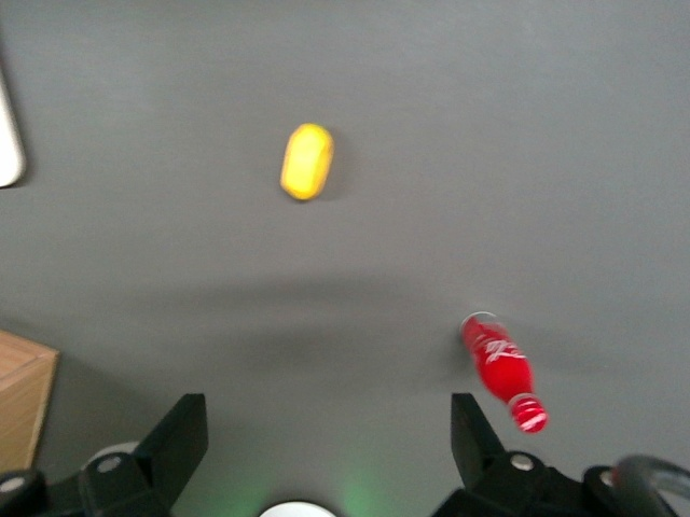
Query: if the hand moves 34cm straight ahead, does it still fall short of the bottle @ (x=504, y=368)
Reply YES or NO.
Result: NO.
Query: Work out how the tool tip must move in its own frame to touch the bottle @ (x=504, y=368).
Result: 157mm right, then 83mm down, then 236mm forward.
